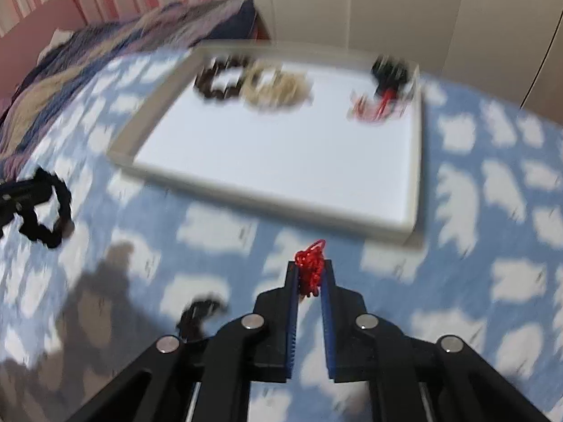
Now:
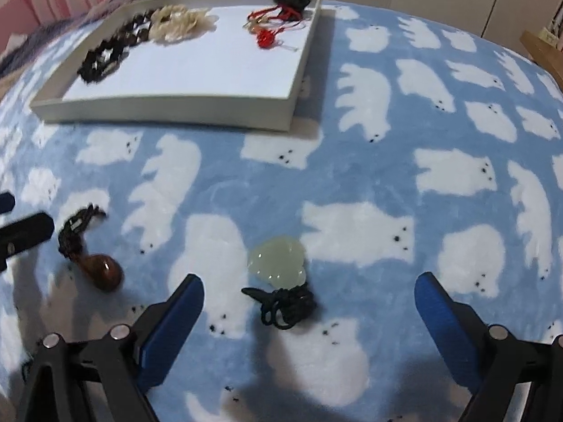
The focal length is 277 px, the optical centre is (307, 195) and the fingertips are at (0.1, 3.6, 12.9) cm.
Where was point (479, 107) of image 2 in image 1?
[543, 214]
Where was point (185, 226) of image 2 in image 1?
[315, 326]
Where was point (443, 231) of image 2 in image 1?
[504, 330]
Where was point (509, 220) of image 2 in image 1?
[549, 319]
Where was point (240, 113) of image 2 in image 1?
[364, 228]
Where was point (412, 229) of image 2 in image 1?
[484, 330]
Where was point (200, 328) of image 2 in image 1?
[326, 407]
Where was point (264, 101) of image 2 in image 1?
[389, 224]
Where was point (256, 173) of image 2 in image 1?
[376, 282]
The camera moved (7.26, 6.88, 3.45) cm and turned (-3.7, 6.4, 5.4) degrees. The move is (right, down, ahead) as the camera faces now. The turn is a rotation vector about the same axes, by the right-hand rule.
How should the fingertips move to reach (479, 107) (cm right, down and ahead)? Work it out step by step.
Match in image 1: (543, 214)
Lens distortion: too large to triangulate
Depth: about 22.9 cm
Right of the camera: about 17.1 cm
Down from the camera: about -8.8 cm
From the fingertips = (right, down, depth) - fingertips = (17.1, -8.8, 22.9) - (0.1, 3.6, 12.9) = (17.0, -12.4, 10.0) cm
If I closed now, would that point be between the fingertips? no
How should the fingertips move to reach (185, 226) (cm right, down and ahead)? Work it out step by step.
Match in image 1: (315, 326)
Lens distortion: too large to triangulate
Depth: about 16.9 cm
Right of the camera: about -8.1 cm
Down from the camera: about 2.0 cm
From the fingertips = (right, down, depth) - fingertips = (-8.1, 2.0, 16.9) - (0.1, 3.6, 12.9) = (-8.2, -1.6, 4.0) cm
If I closed now, would that point be between the fingertips? no
